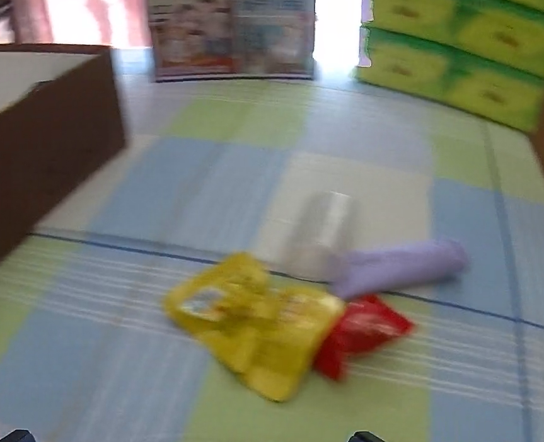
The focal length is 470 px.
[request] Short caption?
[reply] Small colorful items on plaid cloth
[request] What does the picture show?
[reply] A blurry view of a yellow packet, a small red wrapped item, a purple cylinder and a clear cylinder on a plaid cloth.
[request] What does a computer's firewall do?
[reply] Filters network traffic
[request] Could you estimate how far the point at x=249, y=321 is from the camera? Answer in a sentence.
[reply] The image puts the point at x=249, y=321 at a depth of 30.9 cm.
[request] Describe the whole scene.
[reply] A few small items, including a crumpled yellow packet and a purple cylinder, lie close together on a blue, green and white checked cloth. A dark brown open box is on the left, with a picture-covered item and green drawer-like boxes at the back. The image is blurry, with bright light coming from behind.
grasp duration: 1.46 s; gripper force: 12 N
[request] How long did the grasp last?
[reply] 1.46 s
